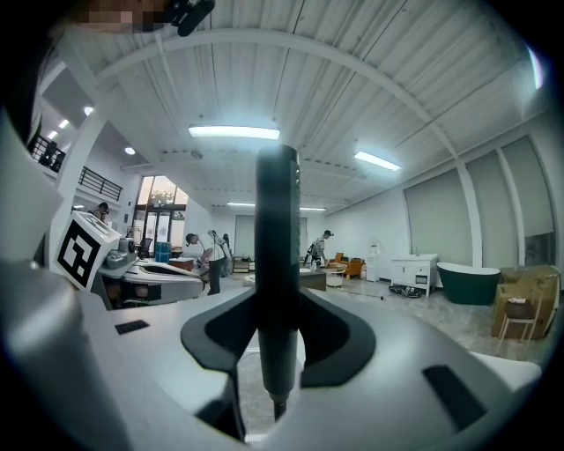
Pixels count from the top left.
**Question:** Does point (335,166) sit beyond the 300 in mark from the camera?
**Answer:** No

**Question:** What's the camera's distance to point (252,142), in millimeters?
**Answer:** 1986 mm from the camera.

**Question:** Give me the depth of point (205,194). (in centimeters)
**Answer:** 405.5 cm from the camera.

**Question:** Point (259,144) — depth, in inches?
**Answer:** Roughly 80.2 in from the viewpoint.

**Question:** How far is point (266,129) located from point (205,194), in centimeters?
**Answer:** About 357.9 cm.

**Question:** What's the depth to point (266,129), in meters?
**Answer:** Roughly 1.408 m from the viewpoint.

